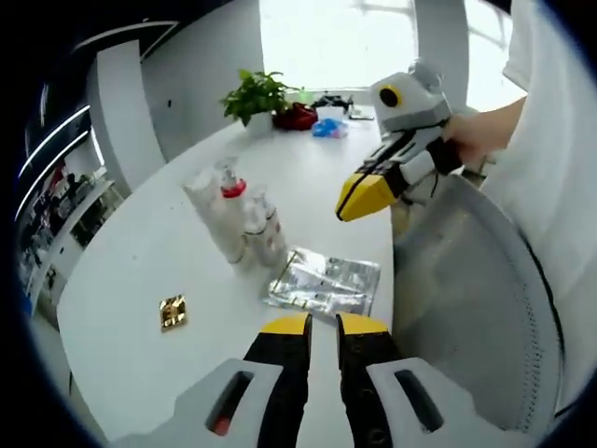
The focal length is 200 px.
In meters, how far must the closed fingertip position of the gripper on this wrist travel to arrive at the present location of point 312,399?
0.152

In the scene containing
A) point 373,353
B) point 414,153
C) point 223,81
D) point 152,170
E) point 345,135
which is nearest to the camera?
point 373,353

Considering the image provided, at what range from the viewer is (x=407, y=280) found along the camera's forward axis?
0.912ft

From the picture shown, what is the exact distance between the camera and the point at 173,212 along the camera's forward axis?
1.538ft

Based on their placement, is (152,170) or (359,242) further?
(152,170)

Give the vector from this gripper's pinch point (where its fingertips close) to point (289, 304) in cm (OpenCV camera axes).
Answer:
(-3.7, 5.5, 14.1)

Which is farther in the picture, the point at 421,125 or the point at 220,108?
the point at 220,108

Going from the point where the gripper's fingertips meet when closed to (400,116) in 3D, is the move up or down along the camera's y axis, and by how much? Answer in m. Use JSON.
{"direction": "up", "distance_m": 0.166}

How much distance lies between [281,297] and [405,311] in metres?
0.184

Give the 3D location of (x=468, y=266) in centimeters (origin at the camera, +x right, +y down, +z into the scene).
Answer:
(18.6, 4.4, 18.8)

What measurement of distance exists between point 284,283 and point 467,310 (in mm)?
257

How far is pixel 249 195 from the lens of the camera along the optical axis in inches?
10.33

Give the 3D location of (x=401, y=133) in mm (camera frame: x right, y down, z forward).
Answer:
(93, -106, 186)

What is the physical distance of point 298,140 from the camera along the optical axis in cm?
78.2

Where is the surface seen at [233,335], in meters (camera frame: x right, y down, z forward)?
(-0.117, 0.147, 0.229)

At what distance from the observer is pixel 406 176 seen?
0.486 feet

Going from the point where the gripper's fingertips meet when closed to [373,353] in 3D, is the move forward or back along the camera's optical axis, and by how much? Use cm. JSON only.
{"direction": "back", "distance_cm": 5.6}

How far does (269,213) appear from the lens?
277 mm

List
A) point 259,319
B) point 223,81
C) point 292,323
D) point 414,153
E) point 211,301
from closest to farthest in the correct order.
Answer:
point 292,323, point 414,153, point 259,319, point 211,301, point 223,81

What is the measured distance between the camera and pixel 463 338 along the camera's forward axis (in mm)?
154

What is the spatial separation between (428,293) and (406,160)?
18.8 cm

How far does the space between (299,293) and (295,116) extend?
914 mm

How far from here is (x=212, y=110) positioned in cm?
200.3

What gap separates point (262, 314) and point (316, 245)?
0.150m

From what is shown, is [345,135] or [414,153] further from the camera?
[345,135]

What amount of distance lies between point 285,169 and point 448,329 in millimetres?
560

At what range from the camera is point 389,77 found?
14.2 centimetres
